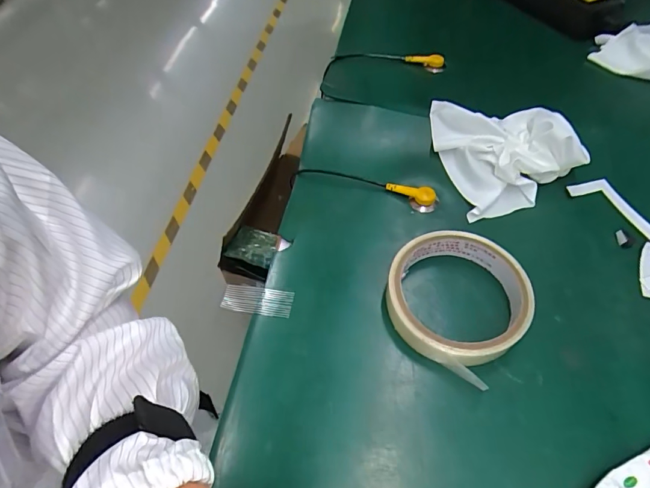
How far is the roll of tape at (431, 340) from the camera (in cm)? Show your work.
Endpoints: (393, 257), (524, 334)
Physical size ≈ 10.2 cm
Apparent size = √((524 − 393)² + (334 − 257)²) = 152 px
Focal length ≈ 410 px
Depth = focal length × physical size ÷ apparent size = 410 × 10.2 ÷ 152 = 27.5 cm
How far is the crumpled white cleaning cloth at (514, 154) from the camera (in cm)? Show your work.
Endpoints: (434, 151), (588, 152)
Physical size ≈ 13.2 cm
Apparent size = √((588 − 434)² + (152 − 151)²) = 154 px
Depth = focal length × physical size ÷ apparent size = 410 × 13.2 ÷ 154 = 35.1 cm
